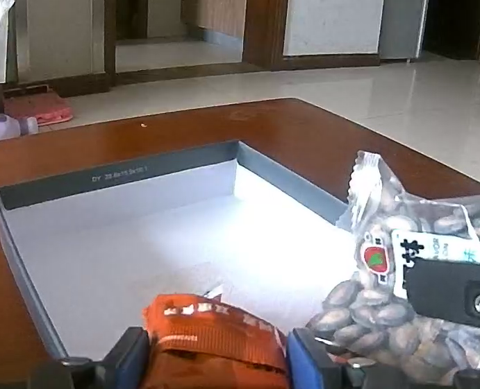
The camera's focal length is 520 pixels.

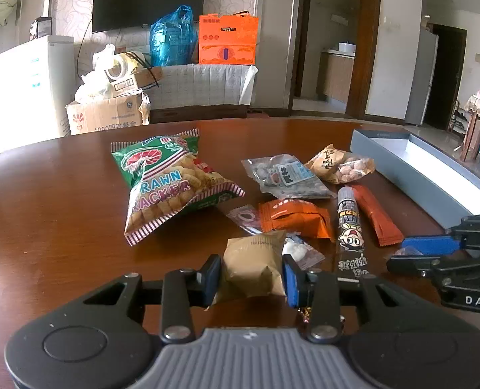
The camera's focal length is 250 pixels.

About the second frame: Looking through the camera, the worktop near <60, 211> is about twenty-four centimetres away.
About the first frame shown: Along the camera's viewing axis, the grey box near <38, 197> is twenty-seven centimetres out.
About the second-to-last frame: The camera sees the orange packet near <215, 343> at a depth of fourteen centimetres.
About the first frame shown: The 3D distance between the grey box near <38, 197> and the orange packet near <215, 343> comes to eighteen centimetres.
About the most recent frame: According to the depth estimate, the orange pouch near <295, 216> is twenty-one centimetres from the camera.
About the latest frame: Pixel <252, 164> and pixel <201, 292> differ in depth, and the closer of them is pixel <201, 292>.
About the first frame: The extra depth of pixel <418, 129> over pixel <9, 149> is one hundred sixty-nine centimetres.
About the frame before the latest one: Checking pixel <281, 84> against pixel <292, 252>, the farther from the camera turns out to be pixel <281, 84>.
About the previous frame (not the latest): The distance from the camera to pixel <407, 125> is two hundred fourteen centimetres.
